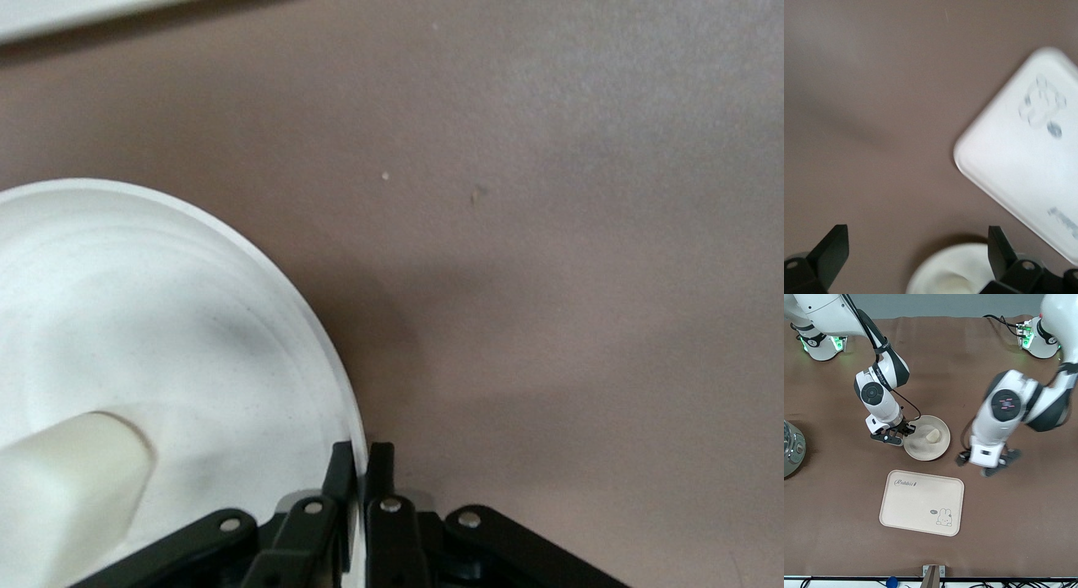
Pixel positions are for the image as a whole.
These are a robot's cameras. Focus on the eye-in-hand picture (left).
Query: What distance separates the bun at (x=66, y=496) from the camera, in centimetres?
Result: 14.9
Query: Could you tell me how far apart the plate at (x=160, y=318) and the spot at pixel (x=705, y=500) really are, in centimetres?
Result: 20.1
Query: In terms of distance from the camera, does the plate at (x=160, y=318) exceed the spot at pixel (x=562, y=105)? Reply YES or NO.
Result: YES
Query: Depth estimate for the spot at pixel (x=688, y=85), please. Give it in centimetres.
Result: 13.6
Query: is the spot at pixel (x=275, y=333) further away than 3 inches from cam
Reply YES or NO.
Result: YES
